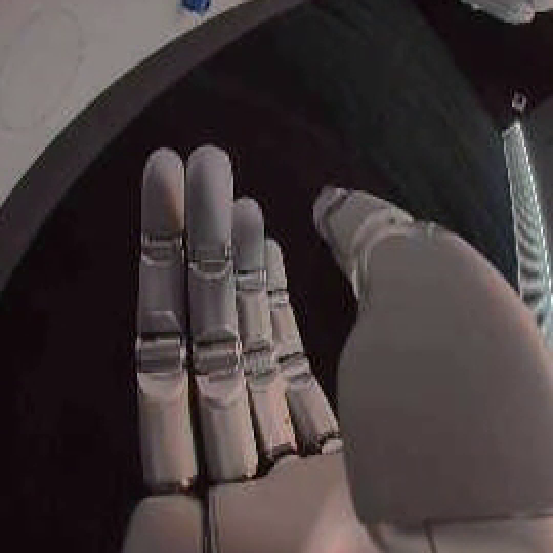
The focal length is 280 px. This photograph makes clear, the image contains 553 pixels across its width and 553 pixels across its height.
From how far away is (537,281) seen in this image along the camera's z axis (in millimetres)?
1429

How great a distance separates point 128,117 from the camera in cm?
23.9

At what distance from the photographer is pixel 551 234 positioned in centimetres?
140.3

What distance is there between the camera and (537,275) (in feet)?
4.737

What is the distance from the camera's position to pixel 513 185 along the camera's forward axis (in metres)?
1.907

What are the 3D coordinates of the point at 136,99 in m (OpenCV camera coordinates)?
(-0.142, -0.134, 0.237)

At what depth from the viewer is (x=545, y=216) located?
1494 mm

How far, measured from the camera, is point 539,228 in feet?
5.019

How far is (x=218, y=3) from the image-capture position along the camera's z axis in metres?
0.234

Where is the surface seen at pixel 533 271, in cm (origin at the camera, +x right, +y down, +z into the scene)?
(195.5, -5.6, 149.1)

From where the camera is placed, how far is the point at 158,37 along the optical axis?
199 mm

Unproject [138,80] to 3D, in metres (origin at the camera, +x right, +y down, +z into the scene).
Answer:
(-0.136, -0.143, 0.225)
